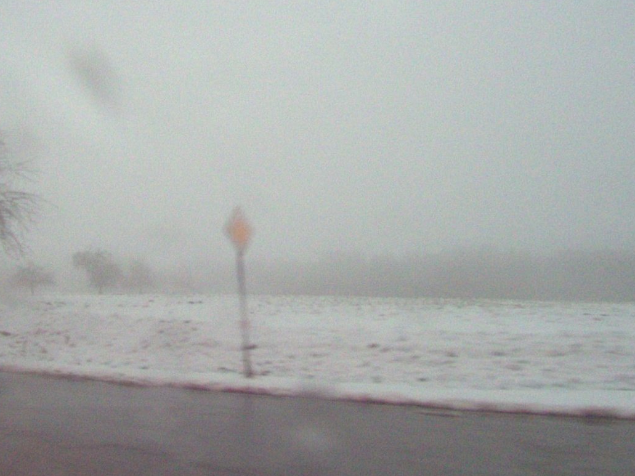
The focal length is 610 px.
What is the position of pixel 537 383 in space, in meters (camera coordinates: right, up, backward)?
(3.48, -2.31, -10.54)

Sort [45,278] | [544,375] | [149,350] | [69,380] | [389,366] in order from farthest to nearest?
[45,278]
[149,350]
[389,366]
[544,375]
[69,380]

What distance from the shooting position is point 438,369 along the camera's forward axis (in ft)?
36.6

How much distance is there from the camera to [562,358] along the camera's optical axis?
11076mm

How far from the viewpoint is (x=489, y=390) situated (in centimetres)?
1056

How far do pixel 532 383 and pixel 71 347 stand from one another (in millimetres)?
9882

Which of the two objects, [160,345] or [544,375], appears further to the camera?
[160,345]

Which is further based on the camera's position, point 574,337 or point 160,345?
point 160,345

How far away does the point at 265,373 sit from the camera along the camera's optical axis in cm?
979

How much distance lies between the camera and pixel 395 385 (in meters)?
10.8

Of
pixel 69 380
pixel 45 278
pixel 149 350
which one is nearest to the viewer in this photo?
pixel 69 380

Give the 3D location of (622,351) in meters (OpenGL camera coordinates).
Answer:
(4.95, -1.85, -11.10)

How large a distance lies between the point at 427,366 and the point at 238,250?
4.06 m

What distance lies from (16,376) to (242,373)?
4.28 m

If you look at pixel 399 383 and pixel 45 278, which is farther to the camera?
pixel 45 278

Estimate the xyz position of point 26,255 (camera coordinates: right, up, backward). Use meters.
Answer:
(-11.22, -0.62, -22.27)

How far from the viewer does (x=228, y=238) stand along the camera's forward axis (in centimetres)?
979

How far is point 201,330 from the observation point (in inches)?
532

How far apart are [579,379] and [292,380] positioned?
4.66m

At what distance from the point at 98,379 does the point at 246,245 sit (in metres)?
3.35

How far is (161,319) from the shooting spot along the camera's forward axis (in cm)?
1500

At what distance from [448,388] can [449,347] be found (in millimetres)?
2471

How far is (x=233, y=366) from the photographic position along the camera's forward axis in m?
12.1
